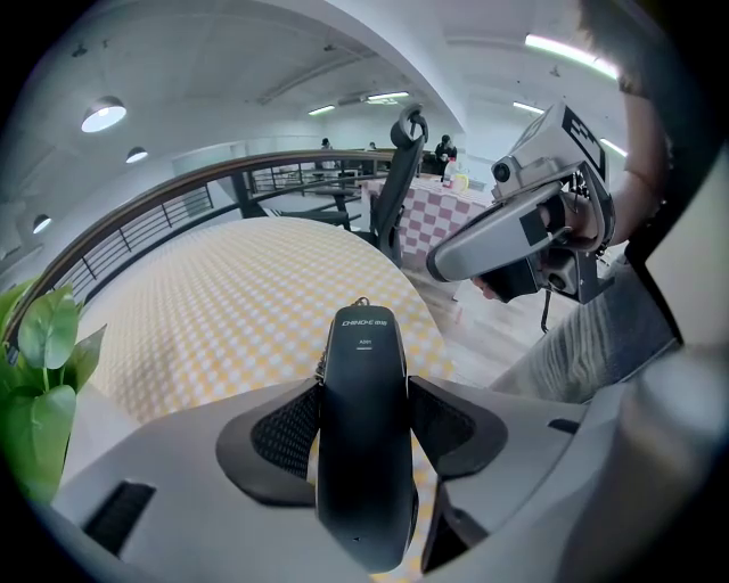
From this vantage point, how far off is the point at <301, 303>?
a. 219 millimeters b. 429 millimeters
a
Tell me the distance from the viewpoint to the point at <294, 214>.
a. 590 millimeters b. 1180 millimeters c. 4727 millimeters d. 2362 millimeters
a
depth from camera for the point at <330, 315>
a. 206 millimeters b. 306 millimeters
a
Work out which of the point at <450, 403> and the point at <449, 315> is closer to the camera.
a. the point at <449, 315> b. the point at <450, 403>
b
